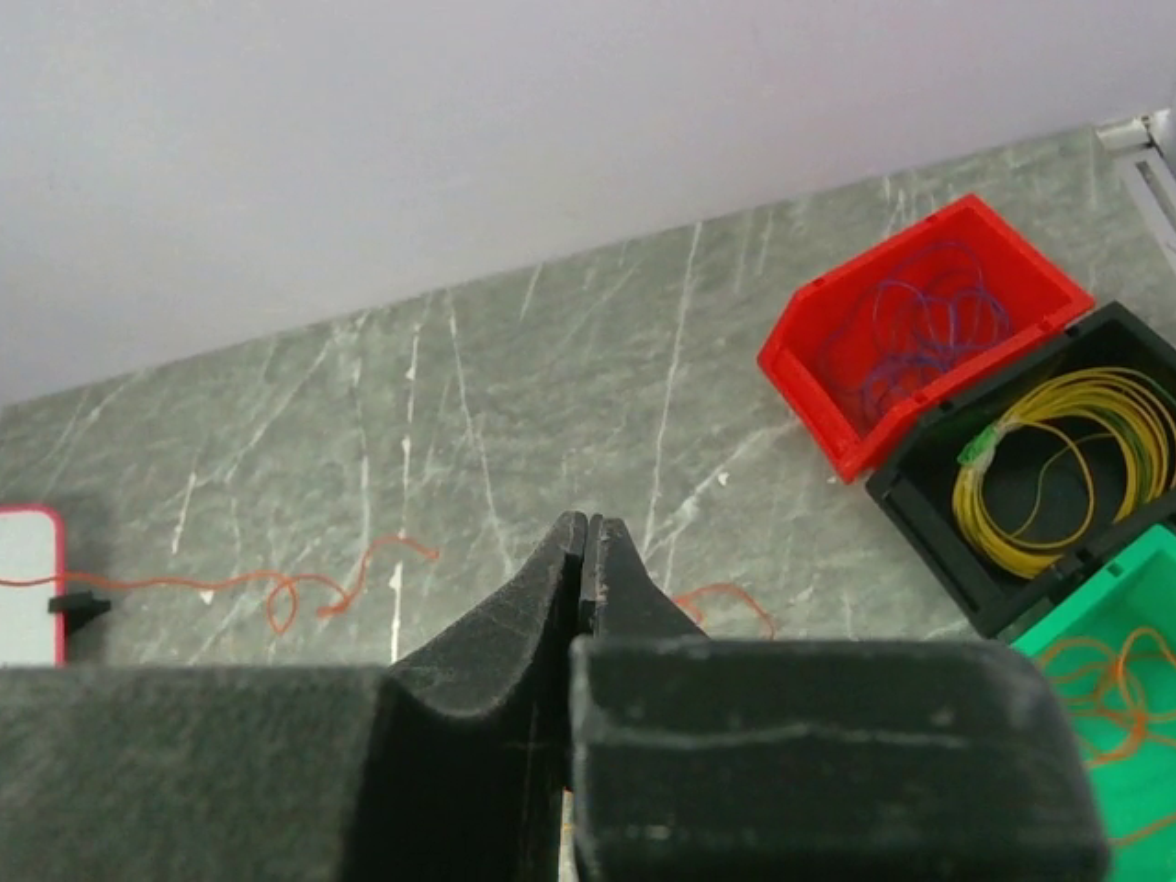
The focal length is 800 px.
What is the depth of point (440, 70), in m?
0.575
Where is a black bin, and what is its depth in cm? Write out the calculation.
Pixel: (1108, 340)
Edges: (1015, 362), (1123, 547)
Size in the image = sqrt((1123 - 1015)^2 + (547 - 362)^2) = 214 px
Real size ≈ 12.4 cm
Depth = focal length * real size / size in the image = 800 * 12.4 / 214 = 46.4 cm
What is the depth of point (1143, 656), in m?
0.443
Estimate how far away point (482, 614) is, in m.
0.097
